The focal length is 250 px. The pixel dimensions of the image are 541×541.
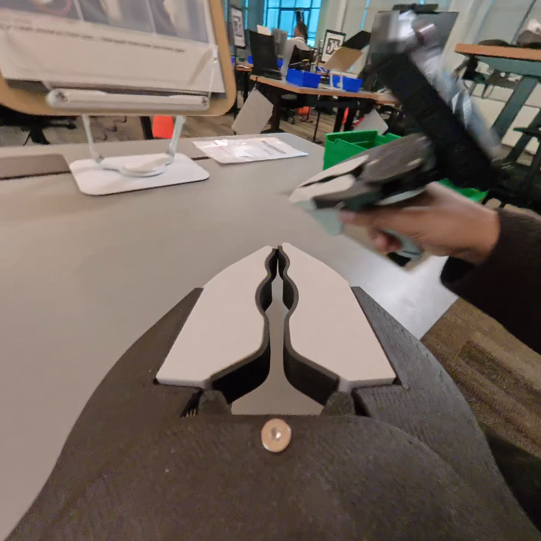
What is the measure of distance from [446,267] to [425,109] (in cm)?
16.5

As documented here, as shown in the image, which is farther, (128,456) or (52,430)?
(52,430)

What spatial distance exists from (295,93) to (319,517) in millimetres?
2933

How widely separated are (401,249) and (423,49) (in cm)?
16.3

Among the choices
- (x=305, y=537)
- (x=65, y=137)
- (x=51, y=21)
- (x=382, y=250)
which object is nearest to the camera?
(x=305, y=537)

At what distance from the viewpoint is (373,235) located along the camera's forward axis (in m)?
0.250

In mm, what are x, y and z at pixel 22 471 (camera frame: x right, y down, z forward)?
(-150, 122, 160)

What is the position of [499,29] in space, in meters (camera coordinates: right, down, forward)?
(4.417, -4.654, 4.508)

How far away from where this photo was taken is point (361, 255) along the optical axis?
1.220ft

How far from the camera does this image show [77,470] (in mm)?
51

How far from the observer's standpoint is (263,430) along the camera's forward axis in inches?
2.04

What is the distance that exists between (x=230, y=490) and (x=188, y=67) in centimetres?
51.6

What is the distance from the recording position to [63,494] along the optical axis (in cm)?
4.8

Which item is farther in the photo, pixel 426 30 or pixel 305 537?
pixel 426 30

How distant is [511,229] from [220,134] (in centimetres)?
378.2

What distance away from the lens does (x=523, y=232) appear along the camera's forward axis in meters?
0.195

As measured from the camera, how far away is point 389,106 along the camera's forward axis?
3.166 metres

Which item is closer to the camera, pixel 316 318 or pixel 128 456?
pixel 128 456

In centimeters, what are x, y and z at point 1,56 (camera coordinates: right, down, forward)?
(-30.4, -24.3, 29.0)

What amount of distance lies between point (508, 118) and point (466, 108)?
5.513 feet

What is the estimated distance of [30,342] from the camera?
22.1 centimetres

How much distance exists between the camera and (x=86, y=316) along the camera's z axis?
0.246 metres

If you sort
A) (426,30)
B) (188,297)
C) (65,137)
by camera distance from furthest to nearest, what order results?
(65,137)
(426,30)
(188,297)
